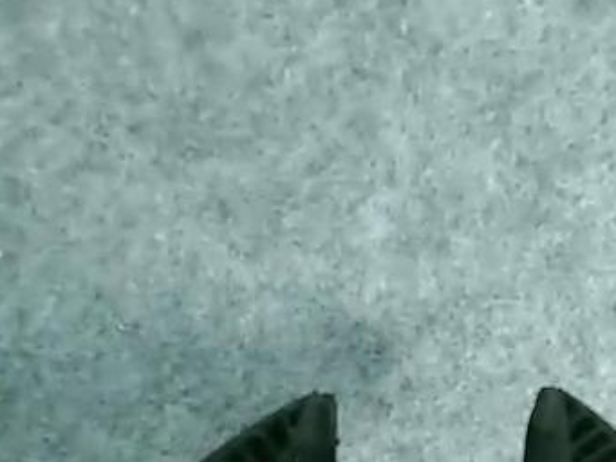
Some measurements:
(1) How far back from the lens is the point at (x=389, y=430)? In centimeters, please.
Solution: Estimated at 14.9 cm.
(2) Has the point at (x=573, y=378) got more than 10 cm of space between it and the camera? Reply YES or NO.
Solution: YES
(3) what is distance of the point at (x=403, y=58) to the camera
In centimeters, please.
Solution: The camera is 14.3 cm from the point at (x=403, y=58).
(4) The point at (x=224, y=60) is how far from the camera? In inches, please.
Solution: 5.6 in, roughly.
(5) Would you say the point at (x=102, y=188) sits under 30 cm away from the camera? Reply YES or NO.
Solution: YES
